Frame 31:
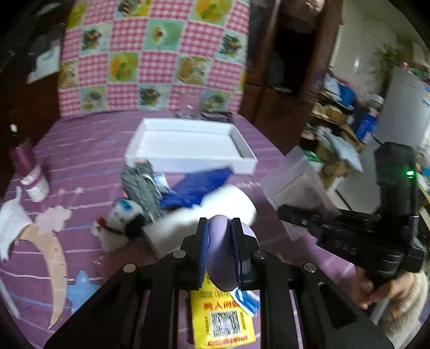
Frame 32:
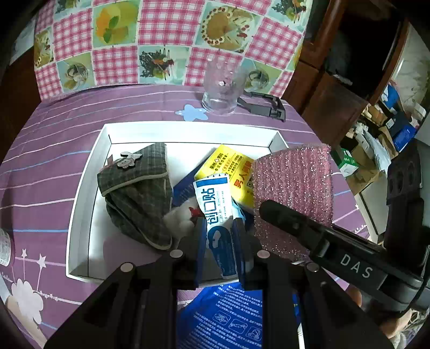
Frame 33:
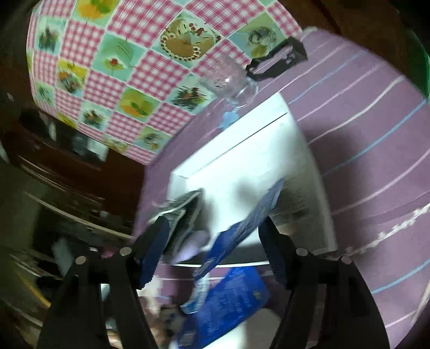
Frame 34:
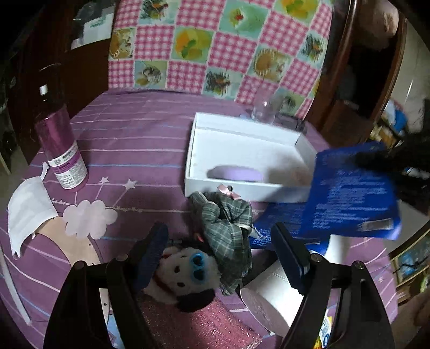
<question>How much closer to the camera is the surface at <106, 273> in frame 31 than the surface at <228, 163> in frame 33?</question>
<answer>12.4cm.</answer>
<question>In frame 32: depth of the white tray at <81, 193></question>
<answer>Around 12.5cm.</answer>
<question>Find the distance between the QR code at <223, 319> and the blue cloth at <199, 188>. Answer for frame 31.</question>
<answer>Around 18.2cm.</answer>
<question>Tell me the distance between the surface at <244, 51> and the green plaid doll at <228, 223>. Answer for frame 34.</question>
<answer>Around 48.7cm.</answer>
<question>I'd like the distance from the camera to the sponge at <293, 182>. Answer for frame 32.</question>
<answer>Around 12.8cm.</answer>
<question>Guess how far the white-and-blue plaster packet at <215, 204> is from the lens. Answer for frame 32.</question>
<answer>Around 12.5cm.</answer>
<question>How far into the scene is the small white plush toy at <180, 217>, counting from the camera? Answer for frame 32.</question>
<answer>Around 12.4cm.</answer>
